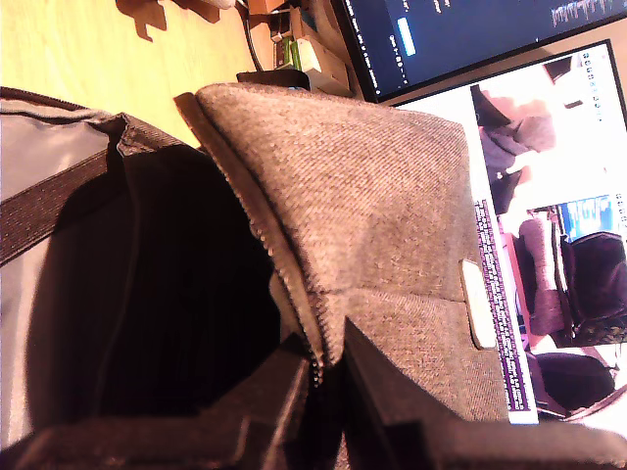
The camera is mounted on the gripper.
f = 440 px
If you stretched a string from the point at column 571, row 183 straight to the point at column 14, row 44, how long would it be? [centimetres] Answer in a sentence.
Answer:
It comes to 58.5 cm.
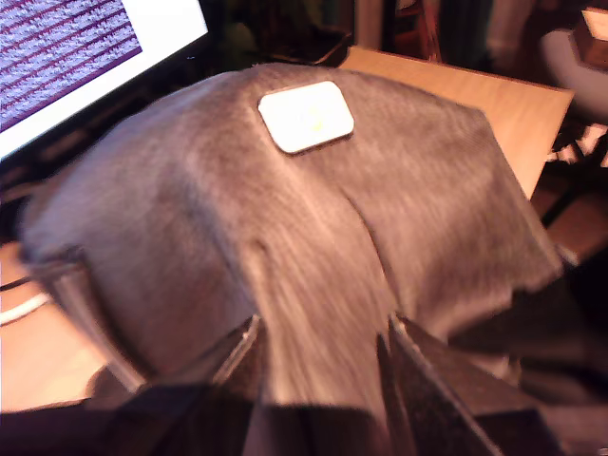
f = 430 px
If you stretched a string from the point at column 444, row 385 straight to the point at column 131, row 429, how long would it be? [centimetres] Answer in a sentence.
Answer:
It comes to 6.0 cm.
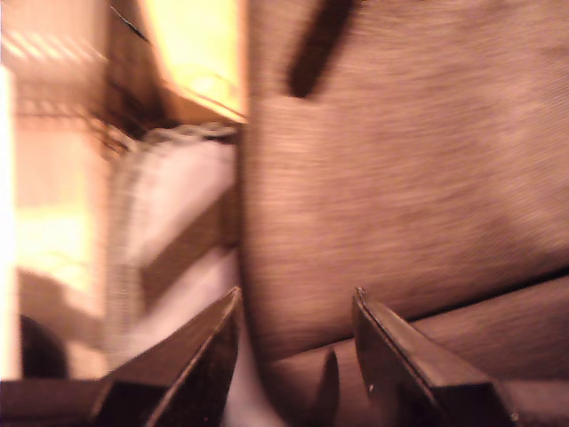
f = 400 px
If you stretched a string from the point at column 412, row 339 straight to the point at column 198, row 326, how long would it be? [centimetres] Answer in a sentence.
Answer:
It comes to 5.2 cm.
